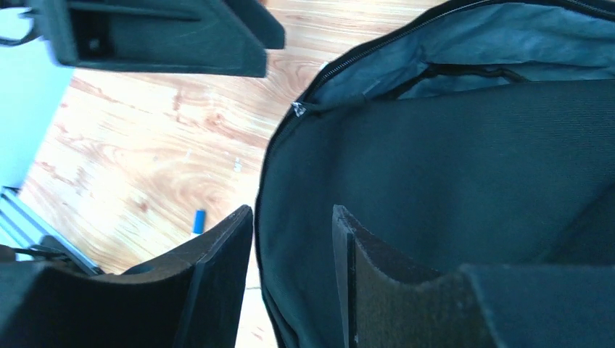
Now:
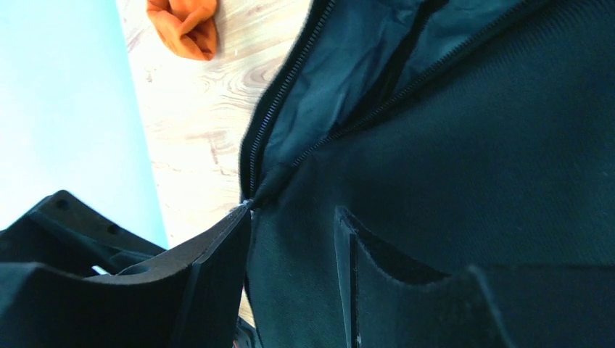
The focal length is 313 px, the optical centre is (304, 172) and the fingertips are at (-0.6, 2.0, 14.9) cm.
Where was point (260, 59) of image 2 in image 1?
[296, 53]
